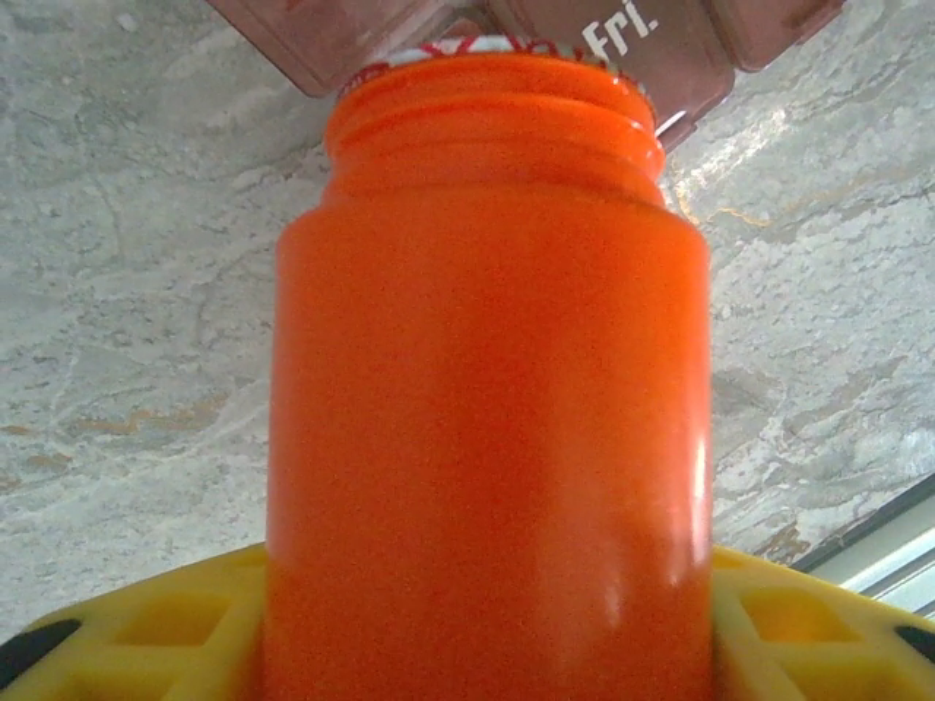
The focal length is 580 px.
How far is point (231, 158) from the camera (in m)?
0.108
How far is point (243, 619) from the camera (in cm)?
6.2
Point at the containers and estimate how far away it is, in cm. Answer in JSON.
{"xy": [643, 44], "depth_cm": 9.0}
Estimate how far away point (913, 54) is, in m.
0.121
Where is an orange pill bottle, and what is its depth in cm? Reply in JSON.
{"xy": [490, 409], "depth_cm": 5.3}
